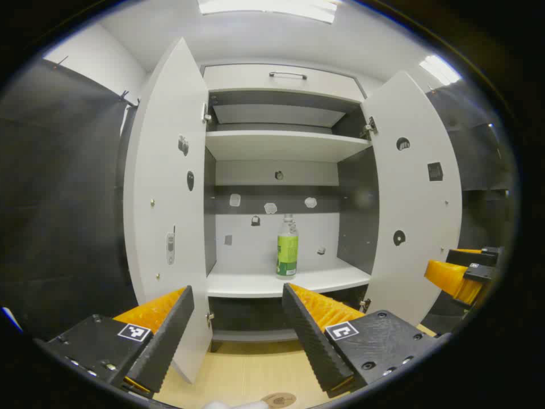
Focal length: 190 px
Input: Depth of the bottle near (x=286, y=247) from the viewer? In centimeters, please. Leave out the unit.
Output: 48.0
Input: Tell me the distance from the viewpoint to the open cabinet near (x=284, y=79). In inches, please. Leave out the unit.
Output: 15.4
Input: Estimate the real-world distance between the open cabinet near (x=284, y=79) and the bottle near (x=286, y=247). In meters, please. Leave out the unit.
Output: 0.530
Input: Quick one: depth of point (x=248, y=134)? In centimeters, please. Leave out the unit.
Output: 40.7
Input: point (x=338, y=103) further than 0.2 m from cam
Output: yep
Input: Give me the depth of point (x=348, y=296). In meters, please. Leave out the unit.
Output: 0.512
